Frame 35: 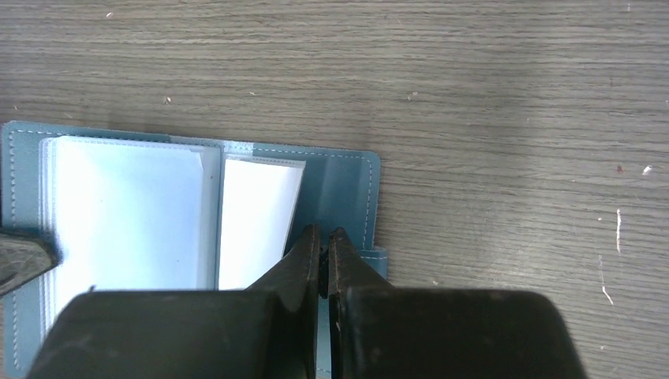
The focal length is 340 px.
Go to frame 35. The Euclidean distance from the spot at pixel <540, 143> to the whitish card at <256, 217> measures 0.118 metres.
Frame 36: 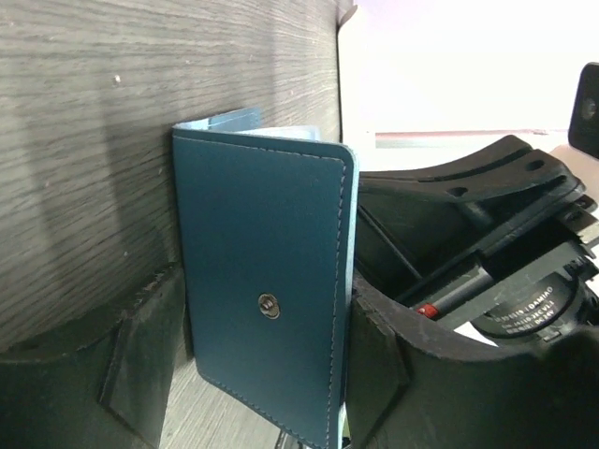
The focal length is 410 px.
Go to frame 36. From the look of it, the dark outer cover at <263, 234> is 0.126 metres from the camera.
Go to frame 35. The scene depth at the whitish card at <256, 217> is 0.137 metres.
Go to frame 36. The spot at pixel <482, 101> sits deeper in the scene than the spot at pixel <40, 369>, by 0.598 metres.
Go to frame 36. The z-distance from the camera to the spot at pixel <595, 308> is 0.214 metres.
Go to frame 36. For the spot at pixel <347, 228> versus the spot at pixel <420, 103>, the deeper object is the spot at pixel <420, 103>.
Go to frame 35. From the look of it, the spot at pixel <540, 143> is 0.136 metres from the camera.
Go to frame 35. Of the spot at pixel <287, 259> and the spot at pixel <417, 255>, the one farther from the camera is the spot at pixel <417, 255>.
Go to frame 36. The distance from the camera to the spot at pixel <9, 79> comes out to 0.080 metres.
